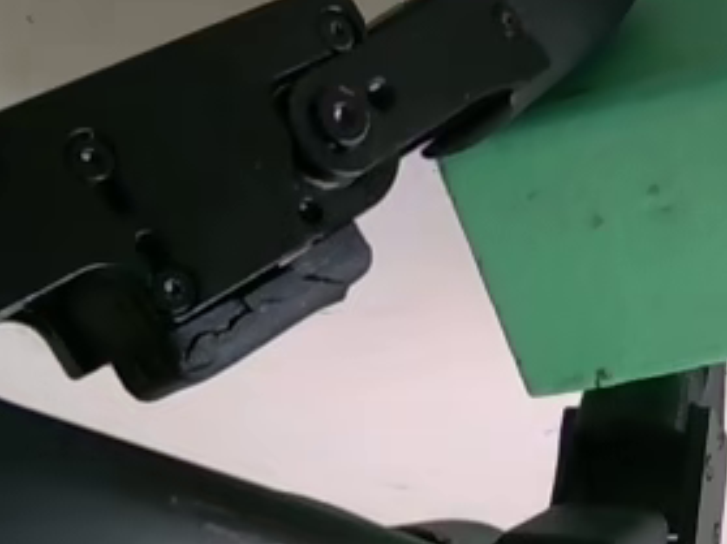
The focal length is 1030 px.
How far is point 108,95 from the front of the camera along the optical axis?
0.278 feet

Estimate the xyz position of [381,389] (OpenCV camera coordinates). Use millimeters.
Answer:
(6, 38, 334)

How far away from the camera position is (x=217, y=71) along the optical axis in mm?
90

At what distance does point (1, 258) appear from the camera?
0.079 metres

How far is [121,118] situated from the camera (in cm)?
8.5

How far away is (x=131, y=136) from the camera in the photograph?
0.085 meters

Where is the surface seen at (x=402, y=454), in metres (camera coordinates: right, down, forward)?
(0.015, 0.068, 0.381)

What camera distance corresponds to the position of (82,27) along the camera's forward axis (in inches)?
8.03

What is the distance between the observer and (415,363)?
0.317 metres

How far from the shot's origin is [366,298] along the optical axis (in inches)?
11.15

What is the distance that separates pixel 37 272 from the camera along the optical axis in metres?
0.081
